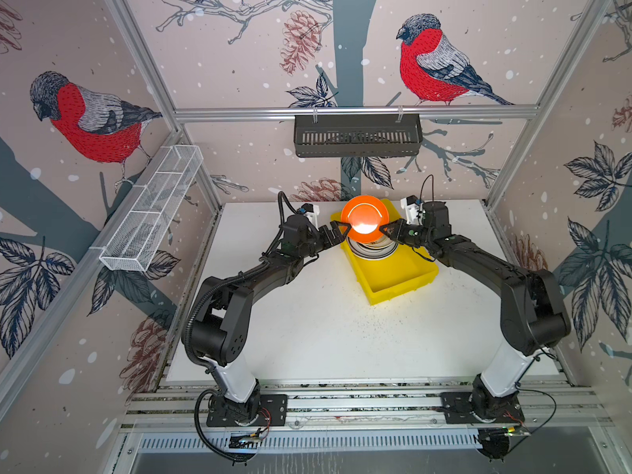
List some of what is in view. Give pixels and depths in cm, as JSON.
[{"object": "black hanging wire basket", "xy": [316, 136], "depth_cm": 97.1}]
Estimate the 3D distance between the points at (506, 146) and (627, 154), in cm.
45.6
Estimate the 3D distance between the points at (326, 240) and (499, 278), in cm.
44.4
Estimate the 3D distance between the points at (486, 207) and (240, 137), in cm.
107.3
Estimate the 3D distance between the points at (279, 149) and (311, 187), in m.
0.216
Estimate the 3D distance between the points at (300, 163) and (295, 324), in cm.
61.4
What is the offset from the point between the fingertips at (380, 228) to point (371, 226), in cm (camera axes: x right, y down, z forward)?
-2.9, -0.5, 0.3
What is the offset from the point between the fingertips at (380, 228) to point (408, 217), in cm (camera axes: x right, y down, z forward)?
7.4, -3.4, -7.0
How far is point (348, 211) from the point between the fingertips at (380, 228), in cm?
11.4
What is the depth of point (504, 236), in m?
1.193
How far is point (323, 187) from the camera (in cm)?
124.4
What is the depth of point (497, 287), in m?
0.546
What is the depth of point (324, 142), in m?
1.090
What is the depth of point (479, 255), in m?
0.619
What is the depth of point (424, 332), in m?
0.886
